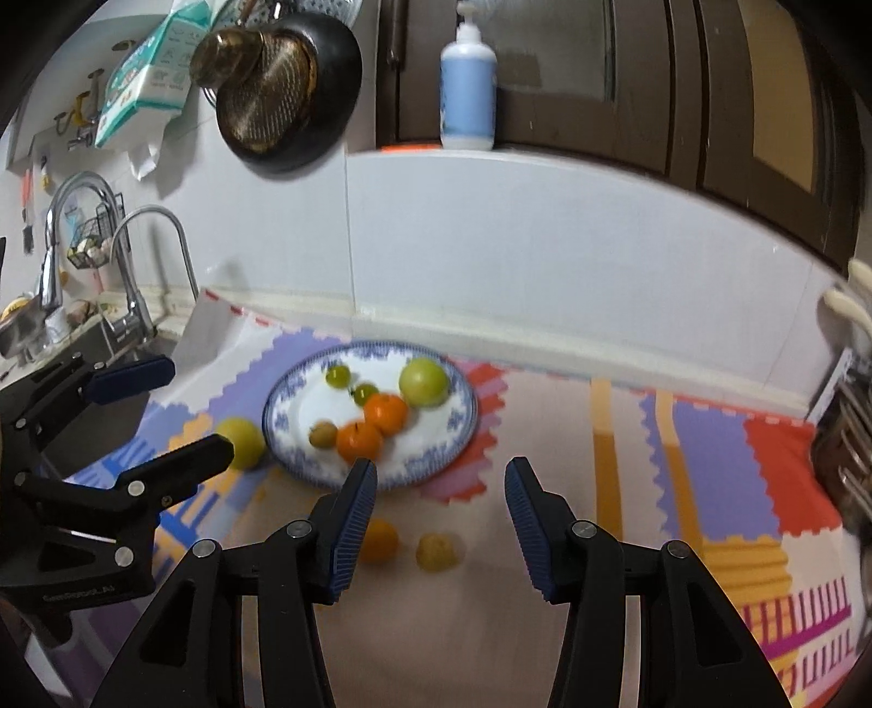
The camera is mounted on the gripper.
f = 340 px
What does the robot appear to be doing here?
It seems to be sorting or gathering fruit on and around a plate.
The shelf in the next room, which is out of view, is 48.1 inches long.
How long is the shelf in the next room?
The shelf in the next room is 48.1 inches long.
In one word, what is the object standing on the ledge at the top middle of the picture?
Bottle
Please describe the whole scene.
This is a kitchen counter covered with a colourful patterned cloth, with a sink and tap on the left and a pale tiled wall behind. A blue and white plate holds several round fruits, and more fruits lie on the cloth nearby. Black gripper fingers reach in from the bottom, another black robot part is on the left, and a dark pan hangs above.
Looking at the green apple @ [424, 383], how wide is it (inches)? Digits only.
2.0
